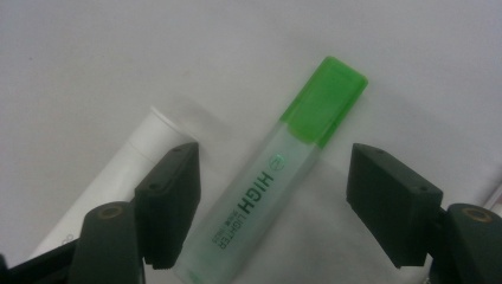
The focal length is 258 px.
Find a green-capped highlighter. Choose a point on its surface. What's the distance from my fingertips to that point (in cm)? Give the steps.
Where the fingertips would meet: at (271, 156), depth ≈ 11.2 cm
Green-capped highlighter: at (279, 177), depth ≈ 11.2 cm
Forward = object depth − fingertip depth = 11.2 − 11.2 = 0.0 cm
Right of the fingertips ≈ 0.3 cm
Down from the fingertips ≈ 0.9 cm
Distance = √(forward² + right² + down²) = √(0.0² + 0.3² + 0.9²) = 0.9 cm
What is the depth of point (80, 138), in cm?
13.6
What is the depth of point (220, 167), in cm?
12.8
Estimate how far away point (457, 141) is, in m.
0.12
